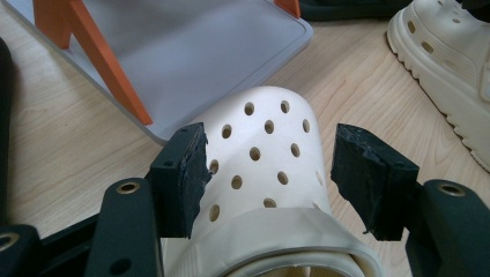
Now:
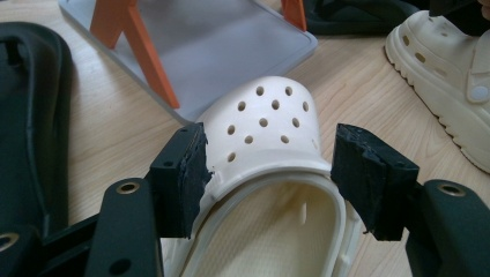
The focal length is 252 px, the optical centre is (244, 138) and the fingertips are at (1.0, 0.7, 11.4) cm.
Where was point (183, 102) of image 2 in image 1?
[155, 116]
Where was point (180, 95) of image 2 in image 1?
[152, 107]
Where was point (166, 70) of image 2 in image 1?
[130, 77]
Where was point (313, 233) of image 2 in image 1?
out of view
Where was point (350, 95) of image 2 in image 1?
[351, 93]
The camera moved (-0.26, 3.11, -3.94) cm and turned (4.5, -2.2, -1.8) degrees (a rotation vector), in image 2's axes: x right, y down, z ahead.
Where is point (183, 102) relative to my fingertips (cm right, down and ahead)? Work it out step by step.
Match in image 1: (155, 116)
Lens distortion: small
Without the rotation = (155, 116) rotated by (-4.5, 2.2, 1.8) degrees = (166, 133)
Parallax in y = 133 - 102 = 31 px
Pixels from centre = 133 - 138 = -5 px
Depth = (focal length · move down - pixels from centre · move ahead) / parallax = (252 · 3.11 - (-5) · (-3.94)) / 31 = (783.72 - 19.7) / 31 = 764.02 / 31 = 24.6 cm
Right of the camera ≈ -6.1 cm
Down from the camera ≈ -3.6 cm
Offset = (right, down, depth) - fingertips = (-6.1, -3.6, 24.6) - (1.0, 0.7, 11.4) = (-7.1, -4.3, 13.2) cm
If I closed now, would that point be between the fingertips? no
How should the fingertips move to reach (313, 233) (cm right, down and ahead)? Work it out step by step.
Match in image 1: out of view, so can't triangulate
Depth ≈ 16.1 cm
Right of the camera = (x - centre x) · depth / focal length = (313 - 244) · 16.1 / 252 = 4.4 cm
Down from the camera = (y - centre y) · depth / focal length = (233 - 138) · 16.1 / 252 = 6.1 cm
Offset = (right, down, depth) - fingertips = (4.4, 6.1, 16.1) - (1.0, 0.7, 11.4) = (3.4, 5.4, 4.7) cm
If I closed now, would that point be between the fingertips? no
